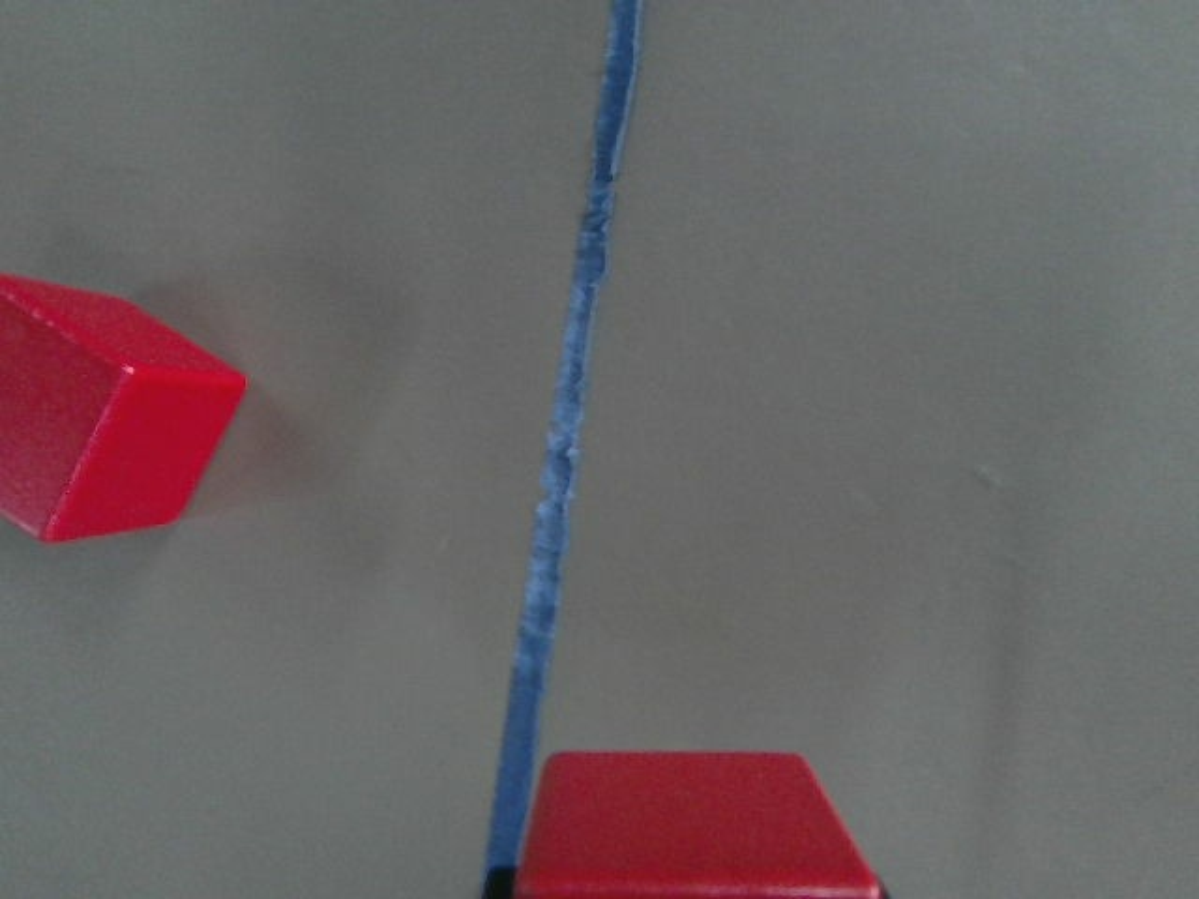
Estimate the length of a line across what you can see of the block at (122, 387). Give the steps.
Real span ≈ 6.6 cm
Endpoints: (122, 300), (122, 530)
Span in pixels = 530 - 300 = 230 px
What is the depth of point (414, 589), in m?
0.24
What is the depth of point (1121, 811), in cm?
21.5
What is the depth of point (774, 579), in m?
0.23
